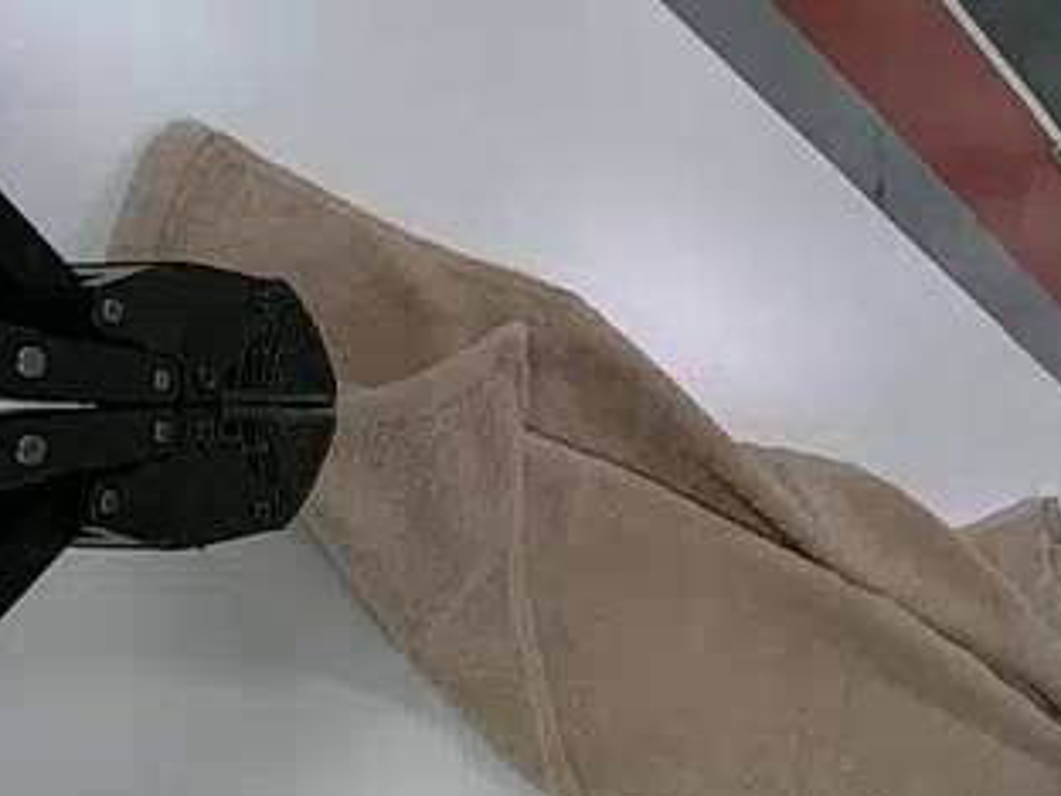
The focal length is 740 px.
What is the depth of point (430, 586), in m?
0.32
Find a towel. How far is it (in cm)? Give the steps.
Location: (709, 627)
Edge pixels: (516, 762), (679, 392)
Apparent span = √((679 - 516)² + (762 - 392)²) = 404 px
Physical span ≈ 19.9 cm
Depth = focal length × physical span / apparent span = 740 × 19.9 / 404 = 36.5 cm
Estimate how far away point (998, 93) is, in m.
2.90
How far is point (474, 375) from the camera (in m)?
0.34
